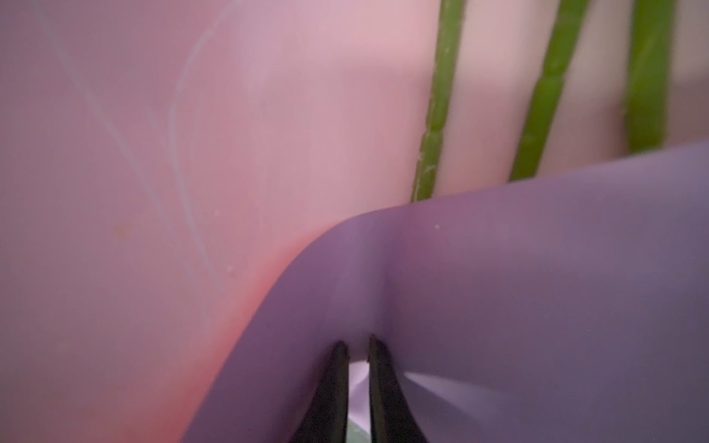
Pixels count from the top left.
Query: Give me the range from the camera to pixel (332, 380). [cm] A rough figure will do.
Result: Around 7 cm.
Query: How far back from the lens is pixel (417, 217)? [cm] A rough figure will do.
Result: Around 8 cm.
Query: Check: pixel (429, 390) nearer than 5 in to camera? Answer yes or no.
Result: Yes.
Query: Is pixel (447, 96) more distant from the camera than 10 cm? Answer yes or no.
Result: No.
